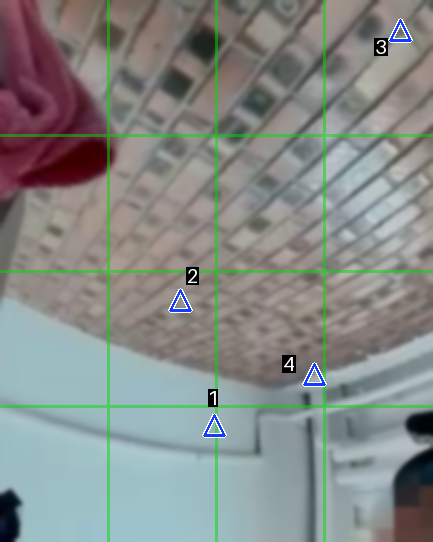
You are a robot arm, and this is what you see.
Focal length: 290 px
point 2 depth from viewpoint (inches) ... 35.3
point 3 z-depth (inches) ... 11.7
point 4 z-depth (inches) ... 56.8
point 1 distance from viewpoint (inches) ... 53.2
